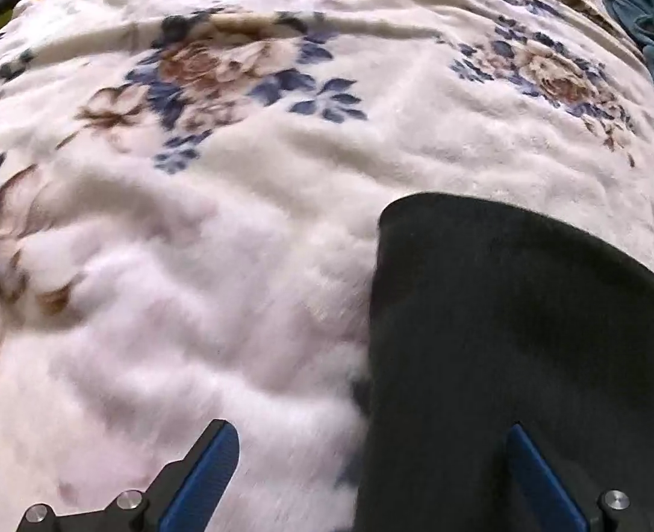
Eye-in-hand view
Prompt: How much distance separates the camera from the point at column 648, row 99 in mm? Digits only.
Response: 306

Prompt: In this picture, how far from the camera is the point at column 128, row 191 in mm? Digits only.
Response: 168

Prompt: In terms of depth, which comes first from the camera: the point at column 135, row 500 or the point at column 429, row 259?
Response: point at column 135, row 500

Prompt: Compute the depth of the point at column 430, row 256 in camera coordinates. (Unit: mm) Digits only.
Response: 134

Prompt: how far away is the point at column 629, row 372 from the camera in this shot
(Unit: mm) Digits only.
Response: 118

